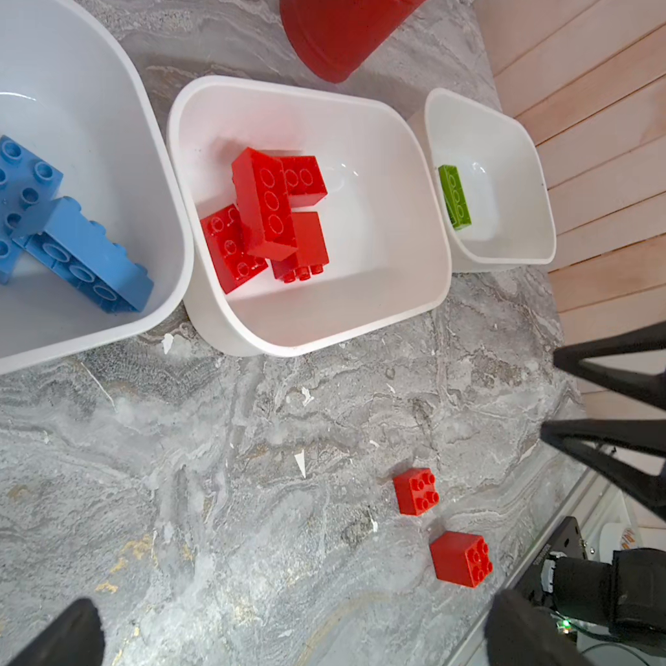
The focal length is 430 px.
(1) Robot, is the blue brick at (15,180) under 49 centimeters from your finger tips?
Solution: Yes.
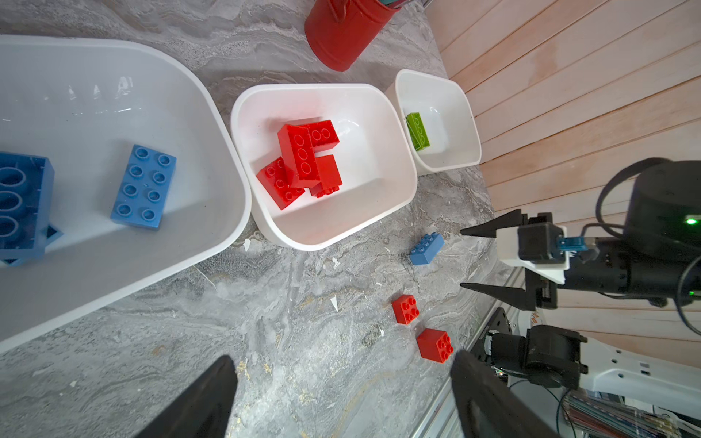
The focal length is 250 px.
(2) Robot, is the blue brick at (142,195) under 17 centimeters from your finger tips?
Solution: No.
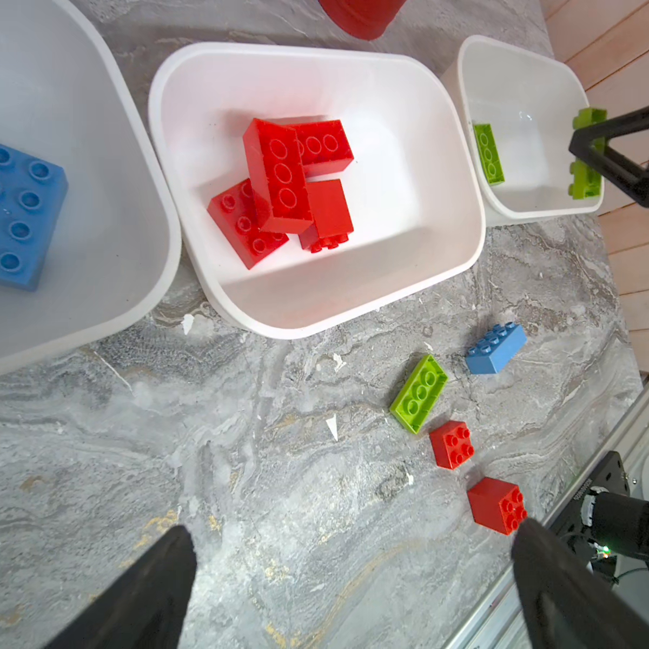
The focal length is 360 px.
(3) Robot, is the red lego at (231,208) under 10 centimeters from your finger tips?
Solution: No.
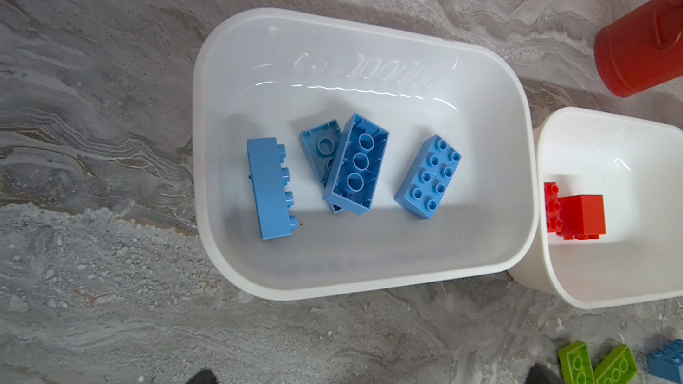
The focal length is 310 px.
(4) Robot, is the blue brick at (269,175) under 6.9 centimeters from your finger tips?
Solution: No.
